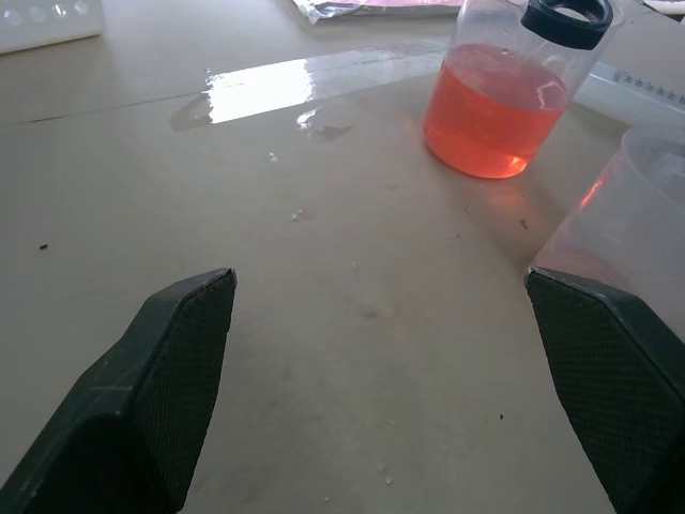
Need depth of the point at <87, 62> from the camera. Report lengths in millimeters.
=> 254
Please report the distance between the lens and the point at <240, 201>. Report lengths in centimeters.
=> 20.1
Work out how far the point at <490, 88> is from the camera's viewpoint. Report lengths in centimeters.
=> 21.6
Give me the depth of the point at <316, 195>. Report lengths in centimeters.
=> 21.4
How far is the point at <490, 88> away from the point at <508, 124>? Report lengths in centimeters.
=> 2.2
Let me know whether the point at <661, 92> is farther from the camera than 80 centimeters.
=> No
